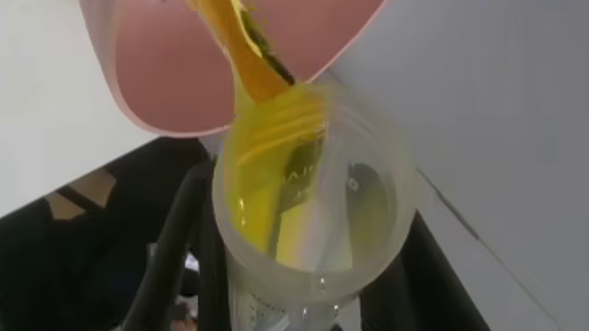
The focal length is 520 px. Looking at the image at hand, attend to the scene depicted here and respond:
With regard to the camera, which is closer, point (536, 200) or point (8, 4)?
point (8, 4)

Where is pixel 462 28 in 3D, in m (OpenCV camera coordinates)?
(0.097, -0.079, 0.320)

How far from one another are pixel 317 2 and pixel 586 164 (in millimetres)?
170

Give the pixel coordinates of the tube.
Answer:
[301, 237]

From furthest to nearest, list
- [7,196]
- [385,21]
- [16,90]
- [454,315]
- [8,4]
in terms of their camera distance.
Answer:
[385,21] > [7,196] > [16,90] > [8,4] > [454,315]

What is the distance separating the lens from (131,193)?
101.3cm

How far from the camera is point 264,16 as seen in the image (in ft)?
0.888

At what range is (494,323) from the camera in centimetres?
41.3

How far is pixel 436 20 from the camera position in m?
0.332

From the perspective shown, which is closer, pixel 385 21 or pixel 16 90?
pixel 16 90

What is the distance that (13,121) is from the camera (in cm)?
26.2

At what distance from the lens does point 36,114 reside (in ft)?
0.885

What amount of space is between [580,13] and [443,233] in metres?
0.199

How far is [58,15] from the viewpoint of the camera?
0.759ft

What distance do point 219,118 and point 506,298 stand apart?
0.267 metres

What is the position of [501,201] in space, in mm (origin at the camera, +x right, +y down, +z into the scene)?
(136, 25, 358)

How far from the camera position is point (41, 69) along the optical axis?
24.9cm

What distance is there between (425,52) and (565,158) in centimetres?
10.6
